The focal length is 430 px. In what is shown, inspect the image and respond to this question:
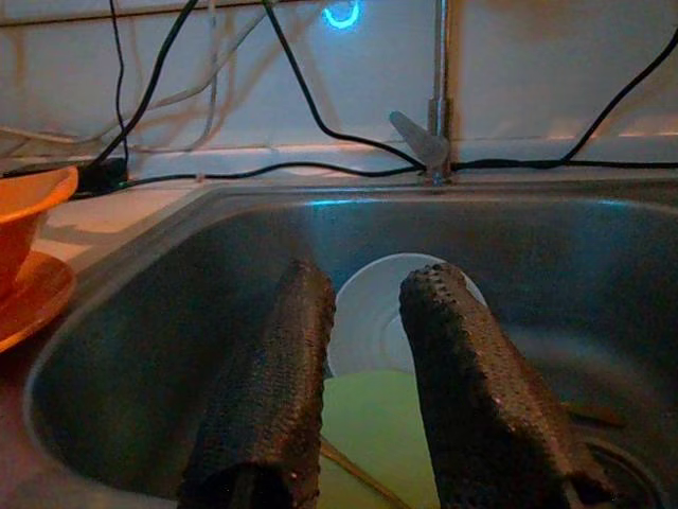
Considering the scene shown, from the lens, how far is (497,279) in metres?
0.466

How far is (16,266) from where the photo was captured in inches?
9.17

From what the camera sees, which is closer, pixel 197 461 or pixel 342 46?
pixel 197 461

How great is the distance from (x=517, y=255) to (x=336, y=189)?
214 millimetres

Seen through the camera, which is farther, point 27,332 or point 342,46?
point 342,46

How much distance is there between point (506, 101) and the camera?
19.08 inches

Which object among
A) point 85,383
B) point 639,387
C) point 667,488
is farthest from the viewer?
point 639,387

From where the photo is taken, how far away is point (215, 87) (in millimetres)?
523

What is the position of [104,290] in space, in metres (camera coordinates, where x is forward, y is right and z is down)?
(0.281, -0.158, 0.027)

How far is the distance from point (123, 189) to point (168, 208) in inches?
5.17

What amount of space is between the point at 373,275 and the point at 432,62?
25.4cm

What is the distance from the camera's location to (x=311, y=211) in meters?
0.472

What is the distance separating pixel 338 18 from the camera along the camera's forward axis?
1.559 ft

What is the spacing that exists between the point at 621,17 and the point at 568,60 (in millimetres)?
58

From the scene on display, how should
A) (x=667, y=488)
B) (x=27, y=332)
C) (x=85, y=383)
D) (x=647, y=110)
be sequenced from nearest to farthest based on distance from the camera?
(x=27, y=332), (x=85, y=383), (x=667, y=488), (x=647, y=110)

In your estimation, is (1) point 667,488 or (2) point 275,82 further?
(2) point 275,82

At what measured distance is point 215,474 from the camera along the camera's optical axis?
5.5 cm

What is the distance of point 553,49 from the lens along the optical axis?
1.485 ft

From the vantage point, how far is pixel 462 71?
1.561 feet

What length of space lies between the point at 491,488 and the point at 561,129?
1.715ft

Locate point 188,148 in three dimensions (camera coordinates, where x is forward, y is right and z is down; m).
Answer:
(0.565, -0.204, -0.136)

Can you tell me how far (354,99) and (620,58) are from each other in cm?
29.0

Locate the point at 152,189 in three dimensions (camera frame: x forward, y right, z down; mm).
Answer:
(524, -234, -75)
